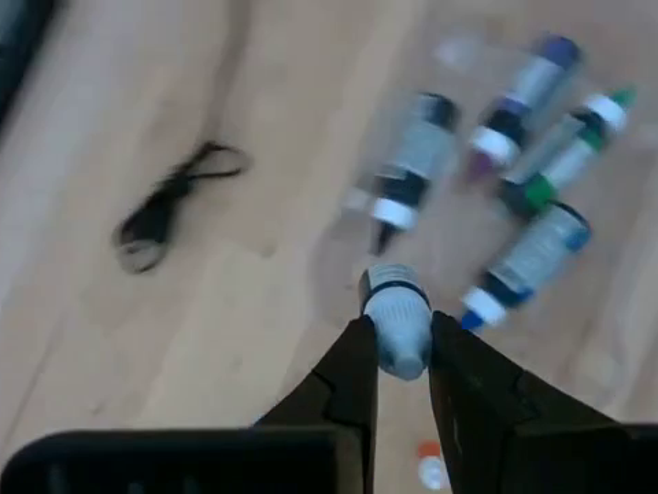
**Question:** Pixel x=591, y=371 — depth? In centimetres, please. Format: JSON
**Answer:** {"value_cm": 31.1}

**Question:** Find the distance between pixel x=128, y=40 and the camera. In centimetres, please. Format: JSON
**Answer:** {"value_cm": 37.7}

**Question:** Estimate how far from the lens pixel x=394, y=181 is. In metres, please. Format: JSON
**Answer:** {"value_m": 0.306}

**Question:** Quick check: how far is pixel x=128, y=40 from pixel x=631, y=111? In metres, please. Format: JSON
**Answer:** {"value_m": 0.405}

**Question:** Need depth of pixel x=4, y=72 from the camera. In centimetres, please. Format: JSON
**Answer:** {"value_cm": 37.1}

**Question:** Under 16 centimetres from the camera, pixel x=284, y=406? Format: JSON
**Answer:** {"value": true}

